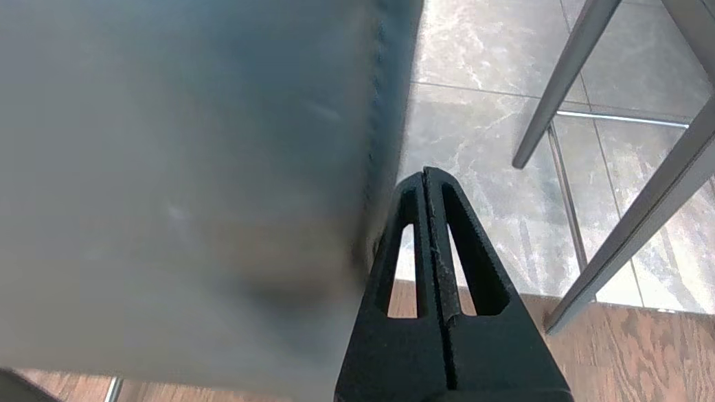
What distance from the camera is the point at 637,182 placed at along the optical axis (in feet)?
3.432

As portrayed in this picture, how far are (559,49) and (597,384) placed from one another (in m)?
1.031

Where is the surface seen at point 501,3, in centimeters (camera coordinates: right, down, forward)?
(50.3, -68.8, 150.8)

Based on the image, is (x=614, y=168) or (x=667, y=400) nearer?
(x=667, y=400)

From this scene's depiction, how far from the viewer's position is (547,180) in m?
1.045

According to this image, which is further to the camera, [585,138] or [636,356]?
[585,138]

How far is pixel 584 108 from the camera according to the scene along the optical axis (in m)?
1.206

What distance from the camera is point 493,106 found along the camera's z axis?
1.194 m

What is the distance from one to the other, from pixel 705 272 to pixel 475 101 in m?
0.674

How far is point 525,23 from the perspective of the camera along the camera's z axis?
4.720ft

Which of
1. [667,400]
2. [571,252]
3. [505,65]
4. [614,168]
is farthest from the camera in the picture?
[505,65]

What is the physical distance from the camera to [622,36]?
4.654 ft

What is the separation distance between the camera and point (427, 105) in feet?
3.888

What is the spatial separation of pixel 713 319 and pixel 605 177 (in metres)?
0.383

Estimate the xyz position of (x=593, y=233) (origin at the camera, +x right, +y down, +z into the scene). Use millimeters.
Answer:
(528, 73, 956)

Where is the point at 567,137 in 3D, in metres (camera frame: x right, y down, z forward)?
(0.556, -0.168, 1.134)

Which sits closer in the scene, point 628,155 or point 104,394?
point 104,394

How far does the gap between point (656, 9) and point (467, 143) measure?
1050mm

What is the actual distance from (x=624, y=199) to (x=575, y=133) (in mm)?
227

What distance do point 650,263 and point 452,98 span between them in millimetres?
632

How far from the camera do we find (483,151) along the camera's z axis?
3.591ft

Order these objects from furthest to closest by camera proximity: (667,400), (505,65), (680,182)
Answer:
1. (505,65)
2. (667,400)
3. (680,182)

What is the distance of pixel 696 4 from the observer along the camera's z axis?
0.461m
